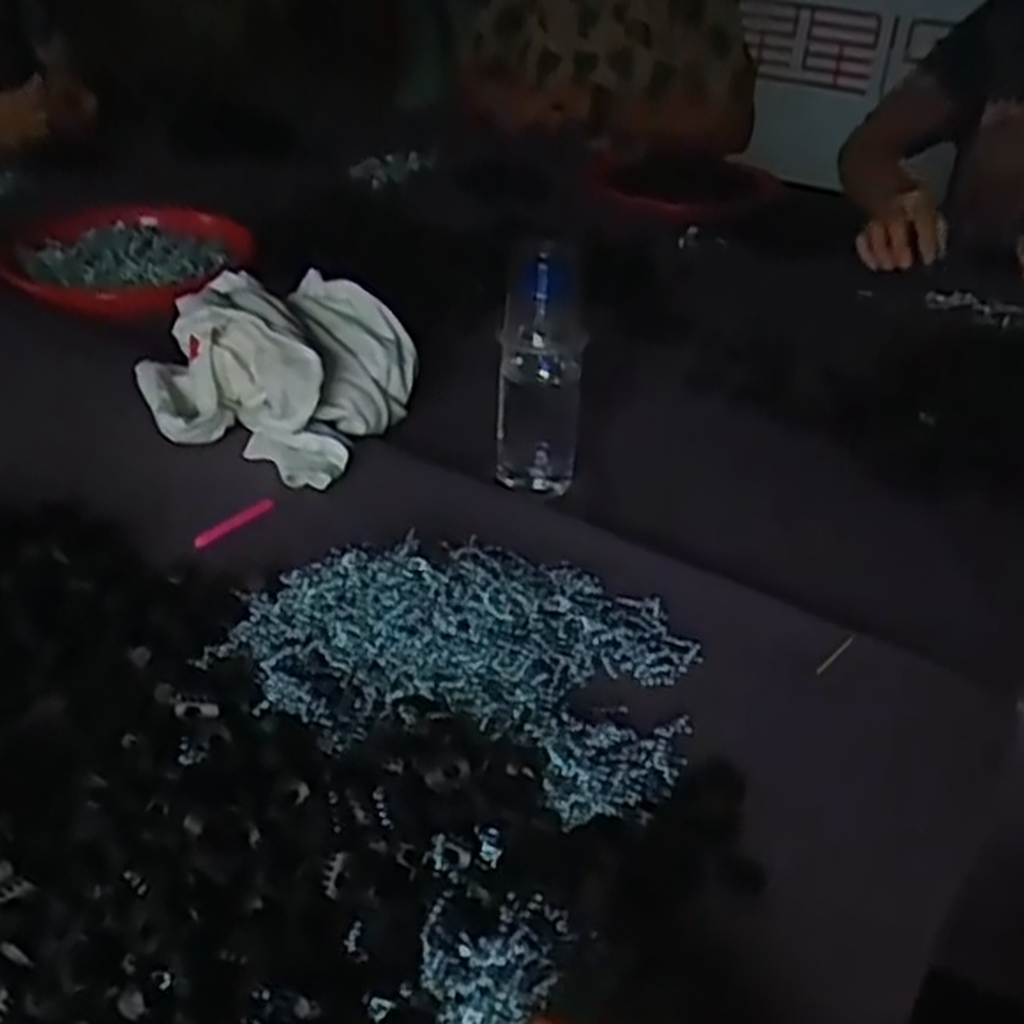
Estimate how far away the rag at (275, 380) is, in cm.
80.6
